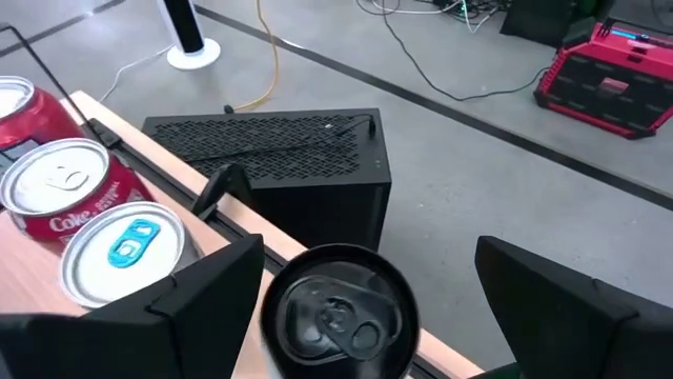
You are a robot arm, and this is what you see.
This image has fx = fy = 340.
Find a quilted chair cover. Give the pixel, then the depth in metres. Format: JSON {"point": null, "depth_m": null}
Is a black box in the frame? Format: JSON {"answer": true}
